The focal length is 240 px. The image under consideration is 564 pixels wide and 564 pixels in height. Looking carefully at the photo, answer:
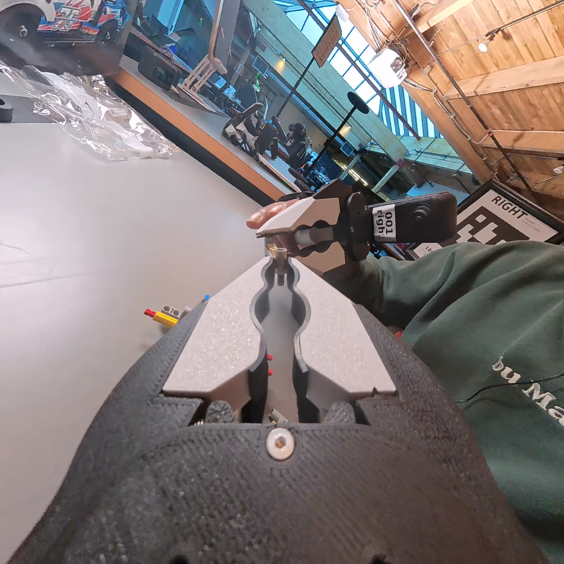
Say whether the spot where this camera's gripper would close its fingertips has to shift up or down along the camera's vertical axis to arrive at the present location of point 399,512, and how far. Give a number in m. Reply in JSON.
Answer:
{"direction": "down", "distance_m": 0.055}

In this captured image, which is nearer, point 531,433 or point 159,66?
point 531,433

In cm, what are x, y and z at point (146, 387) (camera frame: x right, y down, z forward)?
(-3.7, 2.9, 6.5)

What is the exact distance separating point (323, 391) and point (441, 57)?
5965 millimetres

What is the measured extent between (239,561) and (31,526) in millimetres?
126

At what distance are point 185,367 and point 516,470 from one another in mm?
288

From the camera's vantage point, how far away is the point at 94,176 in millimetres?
289

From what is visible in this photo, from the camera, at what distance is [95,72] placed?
0.441 metres

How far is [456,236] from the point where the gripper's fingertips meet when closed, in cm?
80.7

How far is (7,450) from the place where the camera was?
0.106m

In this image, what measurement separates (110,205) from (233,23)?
1.195 metres

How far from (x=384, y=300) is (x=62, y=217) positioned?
1.460ft

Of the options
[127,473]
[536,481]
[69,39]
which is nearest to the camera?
[127,473]

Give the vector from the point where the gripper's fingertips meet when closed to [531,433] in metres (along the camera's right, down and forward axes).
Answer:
(0.212, 0.143, 0.049)

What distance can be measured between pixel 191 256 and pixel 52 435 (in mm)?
207

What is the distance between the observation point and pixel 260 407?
0.200 meters

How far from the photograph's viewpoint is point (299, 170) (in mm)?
3878

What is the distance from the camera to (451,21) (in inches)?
130.21

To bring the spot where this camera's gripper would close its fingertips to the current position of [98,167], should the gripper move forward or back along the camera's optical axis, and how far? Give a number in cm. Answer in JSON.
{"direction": "forward", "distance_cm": 15.4}

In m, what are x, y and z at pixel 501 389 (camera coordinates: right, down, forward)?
(0.213, 0.104, 0.230)

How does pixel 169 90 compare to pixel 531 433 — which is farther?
pixel 169 90

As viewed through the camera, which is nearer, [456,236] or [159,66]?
[159,66]

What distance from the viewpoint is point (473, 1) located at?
2.900 m

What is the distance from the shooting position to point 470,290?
0.330 m

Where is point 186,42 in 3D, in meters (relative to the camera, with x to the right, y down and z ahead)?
(-1.500, -3.764, 3.713)

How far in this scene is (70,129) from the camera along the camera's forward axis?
12.74 inches

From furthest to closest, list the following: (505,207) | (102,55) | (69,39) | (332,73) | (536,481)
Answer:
(332,73), (505,207), (102,55), (69,39), (536,481)
